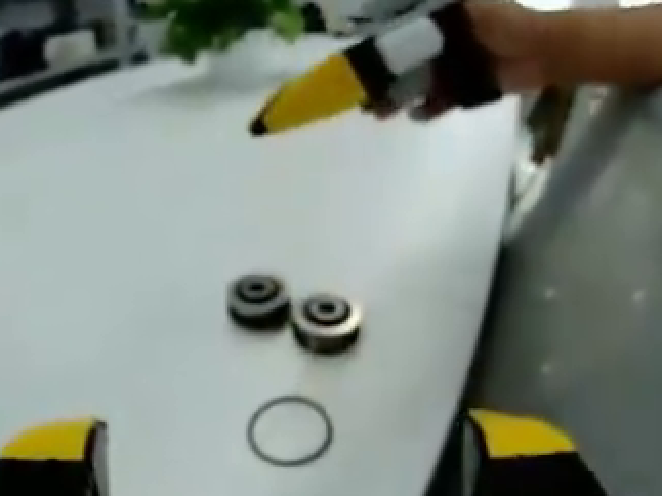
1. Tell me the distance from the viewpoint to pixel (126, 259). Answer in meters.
0.340 meters
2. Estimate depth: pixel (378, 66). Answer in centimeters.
20.2 centimeters
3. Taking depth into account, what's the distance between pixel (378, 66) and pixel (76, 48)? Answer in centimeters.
264.7 centimeters
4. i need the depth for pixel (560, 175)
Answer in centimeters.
33.3 centimeters
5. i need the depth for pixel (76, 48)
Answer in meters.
2.077 meters
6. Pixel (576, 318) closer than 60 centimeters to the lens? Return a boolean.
true
